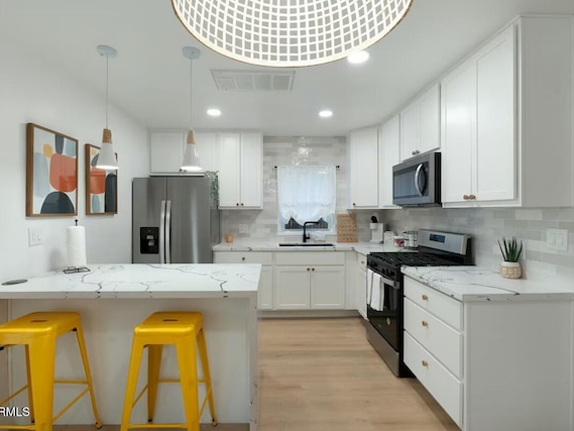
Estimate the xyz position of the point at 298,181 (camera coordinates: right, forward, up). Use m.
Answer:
(0.15, 4.33, 0.47)

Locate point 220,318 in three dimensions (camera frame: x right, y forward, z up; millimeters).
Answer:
(-398, 1861, -614)

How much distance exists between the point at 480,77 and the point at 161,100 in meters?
2.57

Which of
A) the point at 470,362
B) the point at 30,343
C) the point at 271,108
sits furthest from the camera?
the point at 271,108

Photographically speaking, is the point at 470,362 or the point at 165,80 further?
the point at 165,80

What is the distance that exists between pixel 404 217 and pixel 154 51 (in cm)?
312

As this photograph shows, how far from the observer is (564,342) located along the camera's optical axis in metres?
1.76

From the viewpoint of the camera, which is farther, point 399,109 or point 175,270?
point 399,109

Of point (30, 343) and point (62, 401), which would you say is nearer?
point (30, 343)

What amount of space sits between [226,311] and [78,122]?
1.95 meters

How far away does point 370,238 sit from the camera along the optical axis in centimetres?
435

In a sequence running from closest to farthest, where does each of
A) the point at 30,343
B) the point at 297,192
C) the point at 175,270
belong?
the point at 30,343 < the point at 175,270 < the point at 297,192

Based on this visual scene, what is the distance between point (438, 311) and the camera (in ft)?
6.48

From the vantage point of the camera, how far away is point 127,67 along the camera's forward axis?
7.35 ft

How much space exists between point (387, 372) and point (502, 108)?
6.86ft

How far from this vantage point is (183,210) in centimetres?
340

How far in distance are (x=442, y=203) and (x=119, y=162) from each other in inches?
120

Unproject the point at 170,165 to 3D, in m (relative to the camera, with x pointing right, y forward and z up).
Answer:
(-1.47, 3.93, 0.64)

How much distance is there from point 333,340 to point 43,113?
122 inches

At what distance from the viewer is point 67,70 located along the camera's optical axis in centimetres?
229

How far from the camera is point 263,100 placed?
9.63 ft

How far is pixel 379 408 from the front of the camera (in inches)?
84.1

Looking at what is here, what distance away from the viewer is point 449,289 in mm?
1825
